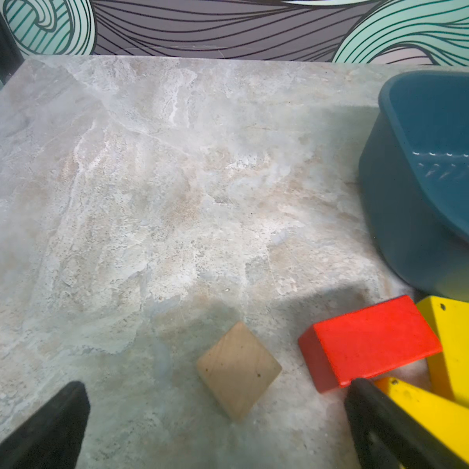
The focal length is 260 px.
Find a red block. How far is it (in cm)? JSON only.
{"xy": [371, 340], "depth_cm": 12.5}
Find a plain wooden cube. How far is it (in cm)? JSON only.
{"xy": [238, 369], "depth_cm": 11.7}
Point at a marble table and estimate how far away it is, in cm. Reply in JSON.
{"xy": [98, 195], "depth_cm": 20.6}
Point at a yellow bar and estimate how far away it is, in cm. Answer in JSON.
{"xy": [448, 426], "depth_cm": 10.8}
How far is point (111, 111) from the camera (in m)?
0.263
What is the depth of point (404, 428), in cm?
6.9
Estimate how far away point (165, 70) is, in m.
0.307
